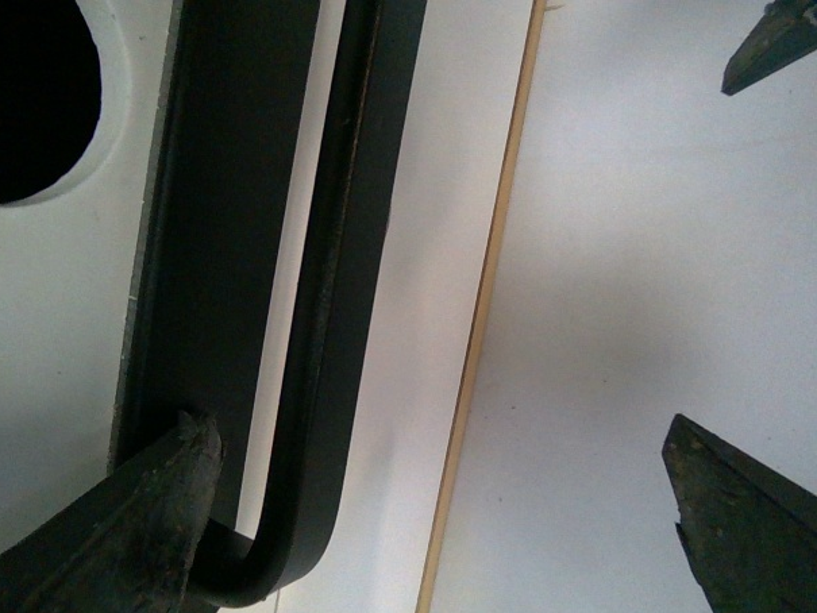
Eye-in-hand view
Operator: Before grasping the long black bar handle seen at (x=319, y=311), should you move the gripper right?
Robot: No
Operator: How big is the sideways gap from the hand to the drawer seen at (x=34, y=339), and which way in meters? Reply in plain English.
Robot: 0.063 m left, roughly.
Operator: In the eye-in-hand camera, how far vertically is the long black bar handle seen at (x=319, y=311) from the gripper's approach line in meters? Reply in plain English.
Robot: I'd say 0.029 m up.
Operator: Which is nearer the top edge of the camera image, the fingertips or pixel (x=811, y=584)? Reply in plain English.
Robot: The fingertips are nearer the top of the camera image than pixel (x=811, y=584).
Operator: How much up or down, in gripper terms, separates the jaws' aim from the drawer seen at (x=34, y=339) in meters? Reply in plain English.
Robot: You need 0.026 m up.
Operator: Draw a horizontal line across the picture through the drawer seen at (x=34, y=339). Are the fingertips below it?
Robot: Yes.
